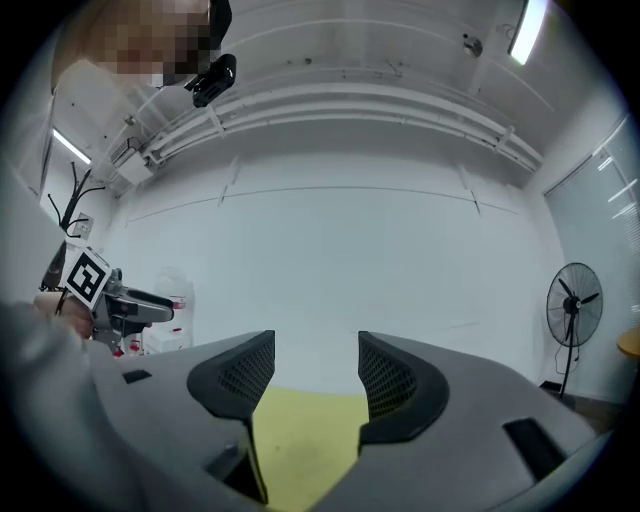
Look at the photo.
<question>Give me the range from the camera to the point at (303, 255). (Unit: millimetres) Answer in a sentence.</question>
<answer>The camera is separated from the point at (303, 255) by 1005 millimetres.</answer>
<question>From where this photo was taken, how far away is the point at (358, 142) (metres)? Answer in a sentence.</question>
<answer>Looking through the camera, the point at (358, 142) is about 1.324 metres away.</answer>
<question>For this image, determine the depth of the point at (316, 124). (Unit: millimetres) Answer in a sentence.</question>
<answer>The distance from the camera to the point at (316, 124) is 1514 millimetres.</answer>
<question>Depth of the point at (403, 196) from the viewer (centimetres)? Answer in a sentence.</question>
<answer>The point at (403, 196) sits 107.2 centimetres from the camera.</answer>
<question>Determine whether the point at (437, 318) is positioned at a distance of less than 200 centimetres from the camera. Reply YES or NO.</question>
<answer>YES.</answer>
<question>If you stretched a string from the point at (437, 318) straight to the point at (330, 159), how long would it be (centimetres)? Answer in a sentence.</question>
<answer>In the real scene, the point at (437, 318) and the point at (330, 159) are separated by 154.0 centimetres, point to point.</answer>
